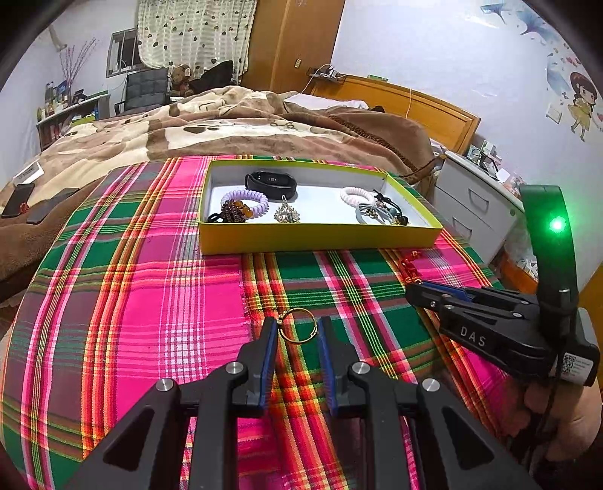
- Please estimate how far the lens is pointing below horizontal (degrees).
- ~39 deg
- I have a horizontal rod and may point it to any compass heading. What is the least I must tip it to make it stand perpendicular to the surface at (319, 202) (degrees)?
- ~89 deg
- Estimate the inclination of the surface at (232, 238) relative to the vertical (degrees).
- ~2 deg
